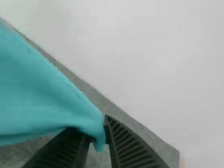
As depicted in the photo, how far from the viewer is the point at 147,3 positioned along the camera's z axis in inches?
15.42

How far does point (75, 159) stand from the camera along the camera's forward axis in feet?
0.29

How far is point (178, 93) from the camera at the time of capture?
1.663ft

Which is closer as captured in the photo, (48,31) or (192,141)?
(48,31)

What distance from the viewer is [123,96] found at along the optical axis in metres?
0.55

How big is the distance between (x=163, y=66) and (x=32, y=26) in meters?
0.35

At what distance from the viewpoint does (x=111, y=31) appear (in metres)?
0.44

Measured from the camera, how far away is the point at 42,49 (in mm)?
506

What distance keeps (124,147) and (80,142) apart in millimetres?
25

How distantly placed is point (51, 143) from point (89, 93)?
43.1 centimetres

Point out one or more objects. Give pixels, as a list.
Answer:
- teal shirt (24, 99)

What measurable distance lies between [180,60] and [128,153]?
1.320 feet

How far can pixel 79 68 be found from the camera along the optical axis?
523mm

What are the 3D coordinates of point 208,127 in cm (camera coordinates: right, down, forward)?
(29.7, 13.4, 56.0)

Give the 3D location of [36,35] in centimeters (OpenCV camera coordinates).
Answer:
(-19.9, -12.8, 48.8)

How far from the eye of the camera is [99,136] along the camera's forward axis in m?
0.12

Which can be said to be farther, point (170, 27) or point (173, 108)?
point (173, 108)
